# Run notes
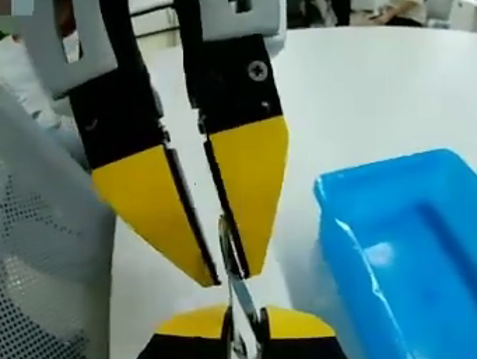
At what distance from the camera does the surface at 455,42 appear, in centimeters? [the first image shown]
58.3

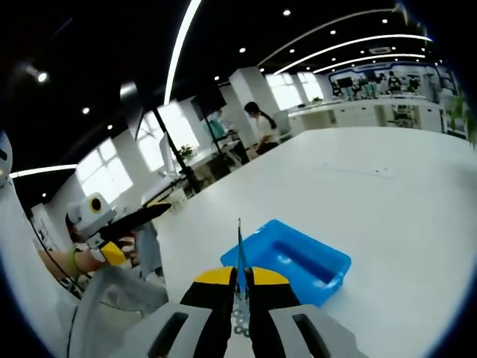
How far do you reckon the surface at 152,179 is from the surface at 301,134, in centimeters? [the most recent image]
398.7

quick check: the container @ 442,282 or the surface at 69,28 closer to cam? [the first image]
surface at 69,28

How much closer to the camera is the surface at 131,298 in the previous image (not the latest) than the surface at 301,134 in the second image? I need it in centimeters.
84.3

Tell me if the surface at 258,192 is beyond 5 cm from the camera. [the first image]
Yes

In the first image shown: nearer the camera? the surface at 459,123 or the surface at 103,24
surface at 103,24

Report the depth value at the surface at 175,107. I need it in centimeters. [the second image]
375.7

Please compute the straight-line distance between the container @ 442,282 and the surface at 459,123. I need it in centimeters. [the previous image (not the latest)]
25.0

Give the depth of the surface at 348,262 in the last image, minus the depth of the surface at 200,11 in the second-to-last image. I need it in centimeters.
7.7

